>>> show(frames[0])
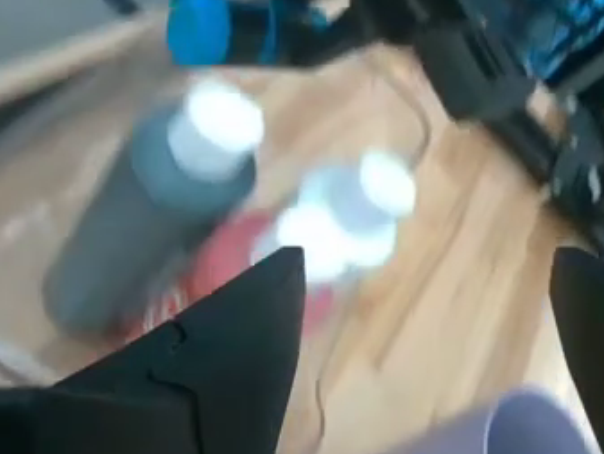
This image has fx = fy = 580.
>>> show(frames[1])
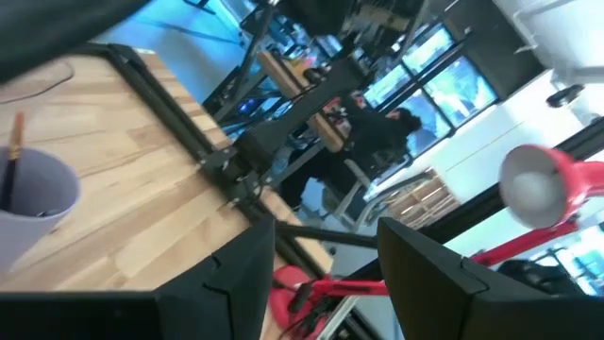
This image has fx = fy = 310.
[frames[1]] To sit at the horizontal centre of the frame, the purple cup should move right.
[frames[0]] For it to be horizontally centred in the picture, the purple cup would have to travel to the left.
